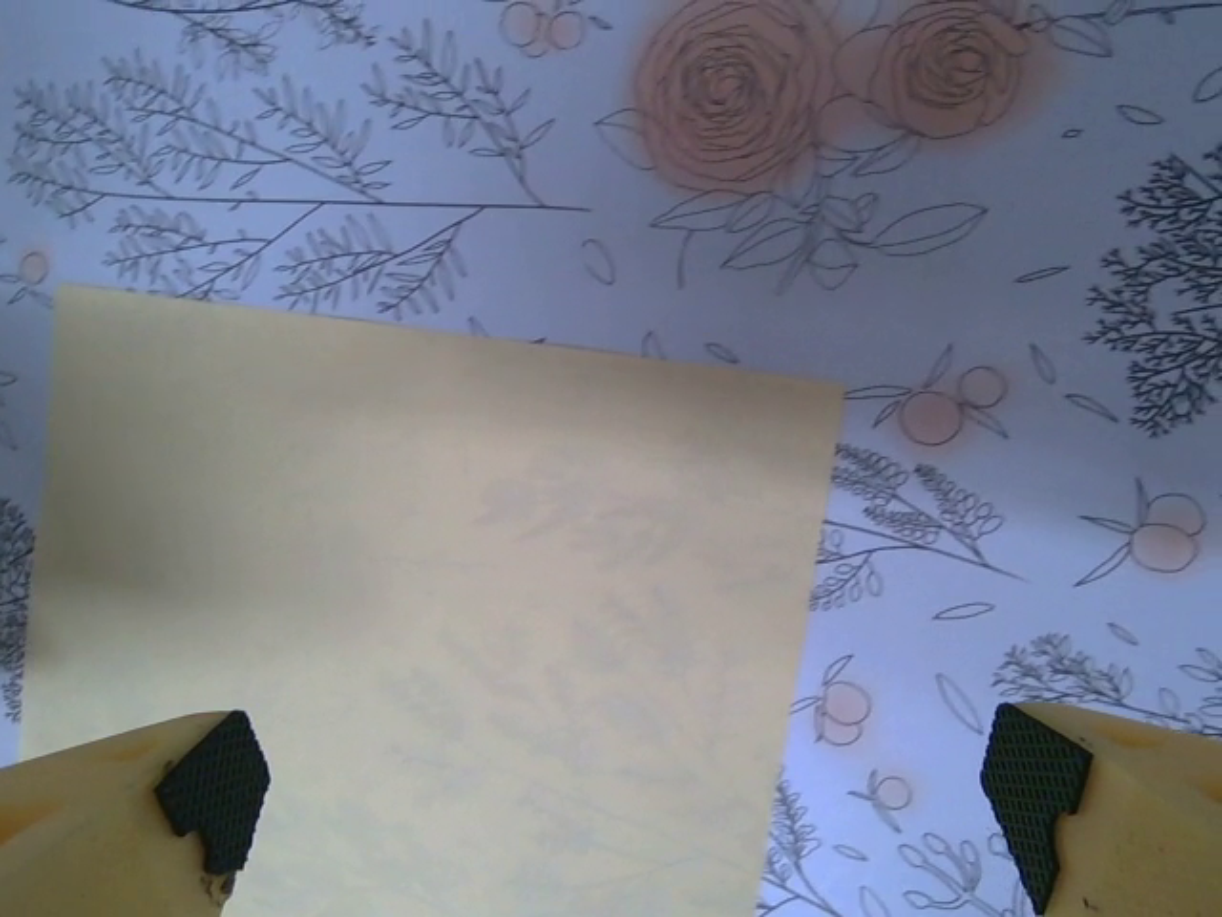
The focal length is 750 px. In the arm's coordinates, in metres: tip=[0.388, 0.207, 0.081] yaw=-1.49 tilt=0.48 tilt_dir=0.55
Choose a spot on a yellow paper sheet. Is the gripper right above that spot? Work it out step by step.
Yellow paper sheet: pixel (489, 577)
Going straight down, the gripper lands at: (694, 620)
Offset right in the picture ~ -0.045 m
Offset up in the picture ~ 0.009 m
Picture right, in the arm's axes = (cos(yaw), sin(yaw)) = (cos(-1.49), sin(-1.49)) = (0.081, -0.997)
Picture up, in the arm's axes = (-sin(yaw), cos(yaw)) = (0.997, 0.081)
Move = offset right * picture right + offset up * picture up = -0.045 * (0.081, -0.997) + 0.009 * (0.997, 0.081) = (0.005, 0.046) m
Target = tip + move = (0.388, 0.207) + (0.005, 0.046) = (0.393, 0.253) m
Distance to move = sqrt(0.005**2 + 0.046**2) = 0.046 m
Lined up (within 0.02 m)? 0.046 >= 0.02, so no
